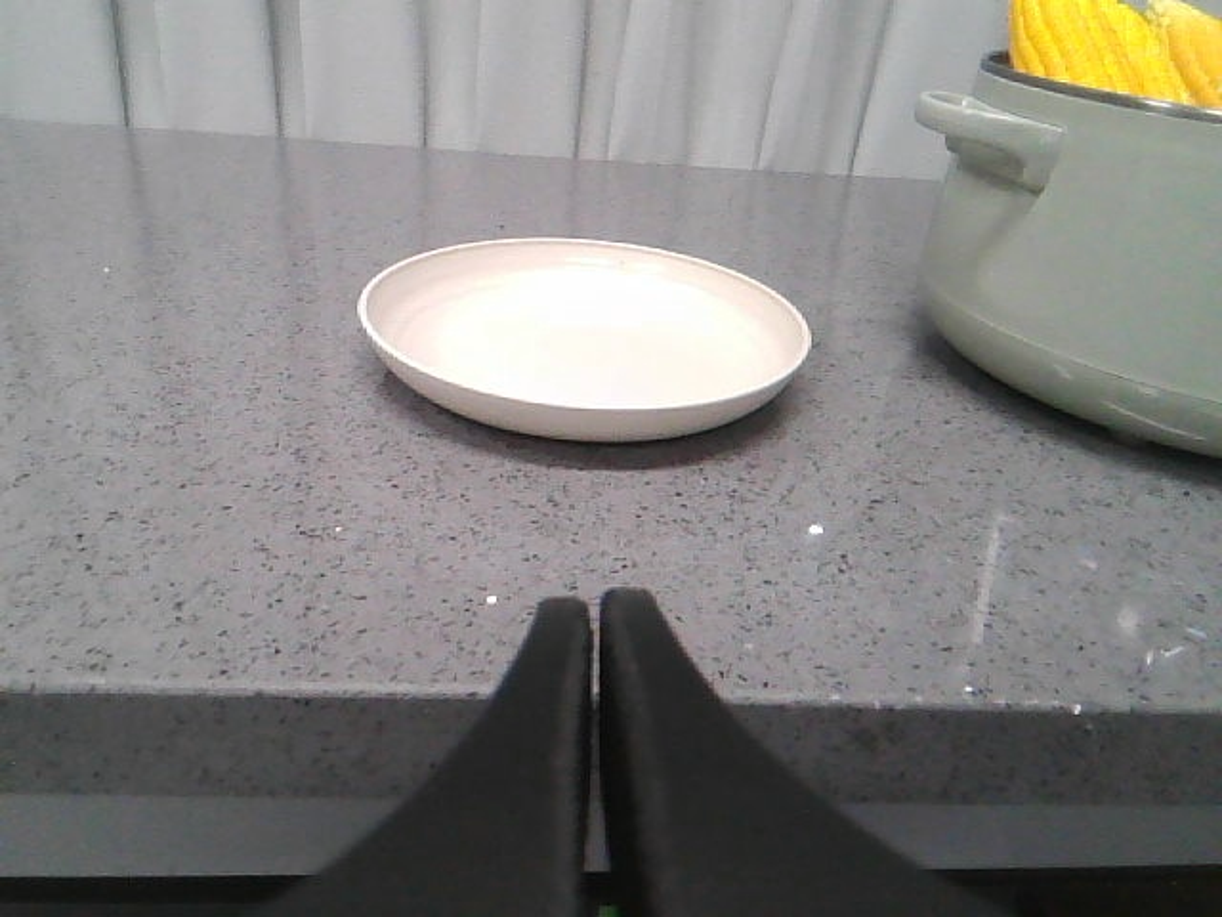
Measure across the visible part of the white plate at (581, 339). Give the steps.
Real size ≈ 18.4 cm
Opposite edges: (364, 324), (804, 356)
Size in the image = √((804 − 364)² + (356 − 324)²) = 441 px
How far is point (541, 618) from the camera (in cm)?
10.6
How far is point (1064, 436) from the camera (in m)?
0.401
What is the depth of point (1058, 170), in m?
0.368
